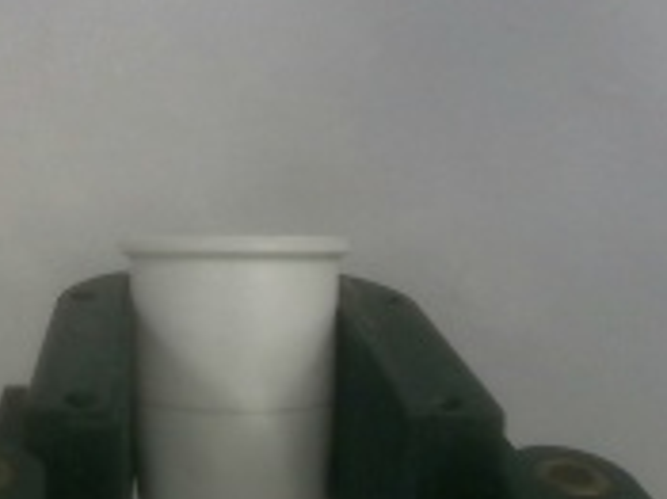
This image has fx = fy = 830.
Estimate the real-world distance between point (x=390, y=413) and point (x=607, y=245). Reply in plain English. Around 3.3 in.
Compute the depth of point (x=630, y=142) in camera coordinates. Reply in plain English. That's 5.9 in.
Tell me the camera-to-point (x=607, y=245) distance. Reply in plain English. Approximately 5.8 in.
